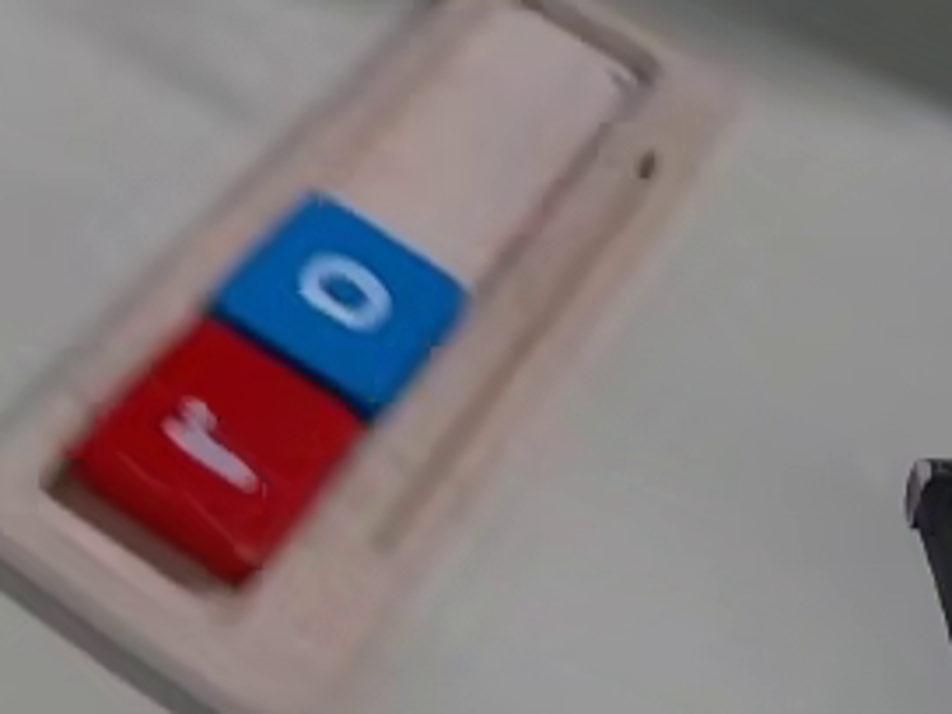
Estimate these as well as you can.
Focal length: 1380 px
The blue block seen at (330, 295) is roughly 1.2 inches across.
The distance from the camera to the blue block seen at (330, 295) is 8.2 inches.
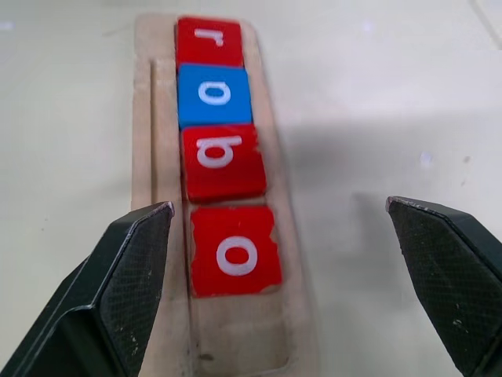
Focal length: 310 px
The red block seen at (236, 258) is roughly 1.1 inches across.
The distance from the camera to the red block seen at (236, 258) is 4.1 inches.
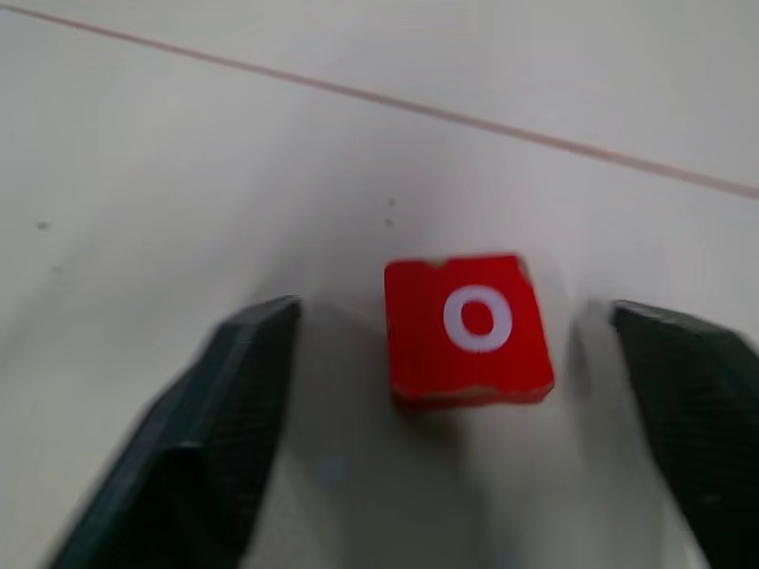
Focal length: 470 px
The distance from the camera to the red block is 3.5 inches.
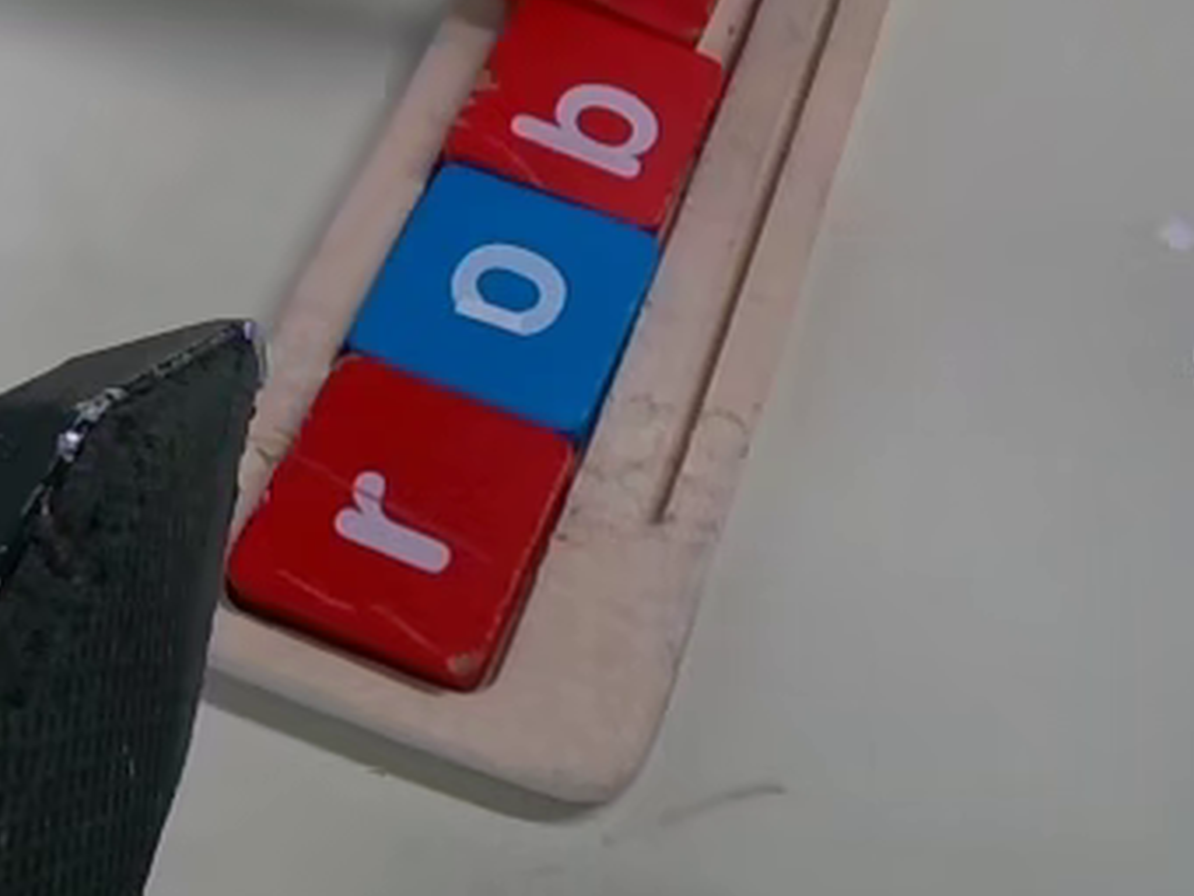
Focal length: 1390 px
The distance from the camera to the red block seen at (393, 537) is 5.9 inches.
